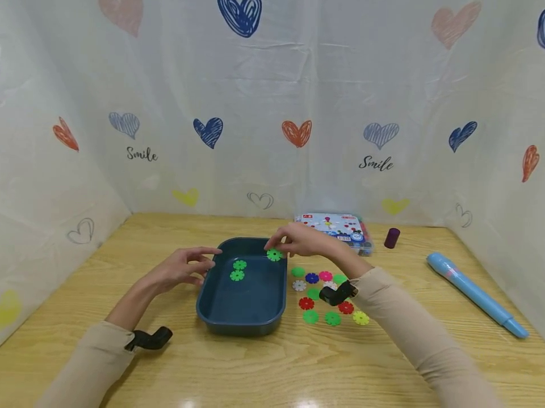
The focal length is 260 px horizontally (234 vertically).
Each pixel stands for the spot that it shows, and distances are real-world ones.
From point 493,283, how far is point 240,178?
699 mm

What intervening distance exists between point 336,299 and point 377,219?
43.5 cm

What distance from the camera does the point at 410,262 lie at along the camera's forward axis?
2.201 feet

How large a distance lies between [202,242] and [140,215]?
0.244m

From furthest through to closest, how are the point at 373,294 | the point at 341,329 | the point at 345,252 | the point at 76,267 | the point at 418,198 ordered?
the point at 418,198
the point at 76,267
the point at 341,329
the point at 345,252
the point at 373,294

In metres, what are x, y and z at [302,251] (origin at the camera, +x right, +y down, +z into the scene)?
(0.055, 0.095, 0.475)

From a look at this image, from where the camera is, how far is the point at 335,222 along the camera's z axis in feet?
2.463

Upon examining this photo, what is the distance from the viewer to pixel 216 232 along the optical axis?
0.782 meters

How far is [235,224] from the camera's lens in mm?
817

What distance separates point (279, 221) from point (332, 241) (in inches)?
15.32

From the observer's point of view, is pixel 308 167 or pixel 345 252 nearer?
pixel 345 252

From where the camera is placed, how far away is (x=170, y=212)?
0.858 m

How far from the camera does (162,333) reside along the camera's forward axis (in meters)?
0.462

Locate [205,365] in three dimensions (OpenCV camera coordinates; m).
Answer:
(-0.112, 0.302, 0.452)

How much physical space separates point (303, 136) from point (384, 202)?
335 millimetres

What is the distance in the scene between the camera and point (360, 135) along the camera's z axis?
0.620 meters

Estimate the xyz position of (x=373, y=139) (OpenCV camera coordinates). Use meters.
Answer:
(0.244, -0.173, 0.621)

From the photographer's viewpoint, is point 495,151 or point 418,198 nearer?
point 495,151

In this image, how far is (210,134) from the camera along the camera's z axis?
0.629 m

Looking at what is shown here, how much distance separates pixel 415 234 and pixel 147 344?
0.746 metres

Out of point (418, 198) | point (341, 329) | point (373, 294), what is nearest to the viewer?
point (373, 294)

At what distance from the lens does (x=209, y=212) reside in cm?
84.6
